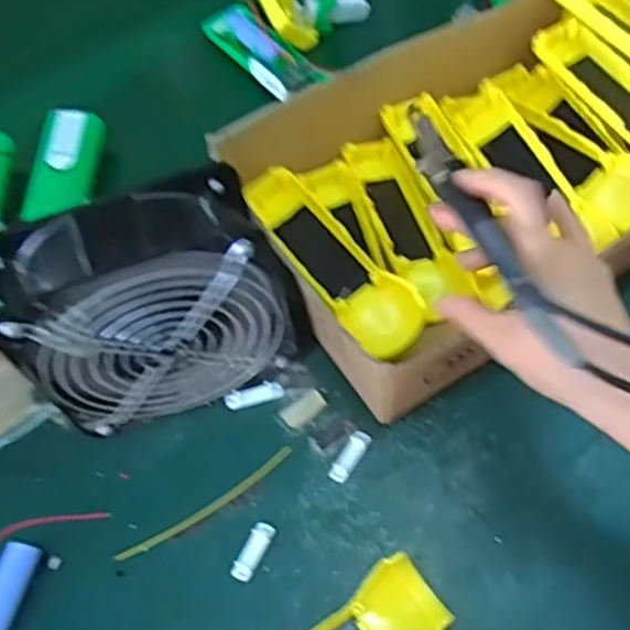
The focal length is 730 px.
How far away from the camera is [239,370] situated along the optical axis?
49.0 centimetres

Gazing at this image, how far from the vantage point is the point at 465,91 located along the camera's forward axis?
0.612 m

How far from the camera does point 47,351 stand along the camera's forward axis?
1.393 ft

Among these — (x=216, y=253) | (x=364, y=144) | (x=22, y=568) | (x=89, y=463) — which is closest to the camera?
(x=216, y=253)

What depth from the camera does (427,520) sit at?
44.8 cm

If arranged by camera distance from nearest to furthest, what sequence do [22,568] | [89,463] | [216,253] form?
[216,253]
[22,568]
[89,463]

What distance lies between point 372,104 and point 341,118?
0.088 feet

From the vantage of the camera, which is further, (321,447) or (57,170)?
(57,170)

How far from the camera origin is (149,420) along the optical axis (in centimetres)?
50.4

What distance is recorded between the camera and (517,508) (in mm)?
449

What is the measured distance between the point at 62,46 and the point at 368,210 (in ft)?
2.491

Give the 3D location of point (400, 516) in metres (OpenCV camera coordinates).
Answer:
(0.055, 0.131, 0.452)

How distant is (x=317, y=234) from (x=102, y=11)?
0.774 m

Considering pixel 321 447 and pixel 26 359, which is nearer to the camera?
pixel 26 359

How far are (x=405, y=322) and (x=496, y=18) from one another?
11.44 inches

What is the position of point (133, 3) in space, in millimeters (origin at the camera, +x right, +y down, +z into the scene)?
(-246, -427, 1165)

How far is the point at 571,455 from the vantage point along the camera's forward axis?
1.509ft

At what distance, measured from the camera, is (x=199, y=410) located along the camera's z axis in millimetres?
508

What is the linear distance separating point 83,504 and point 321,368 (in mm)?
179

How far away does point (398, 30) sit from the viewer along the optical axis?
1.218 meters

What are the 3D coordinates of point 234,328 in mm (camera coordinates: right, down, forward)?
(-46, 12, 454)

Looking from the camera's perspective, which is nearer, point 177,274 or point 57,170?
point 177,274
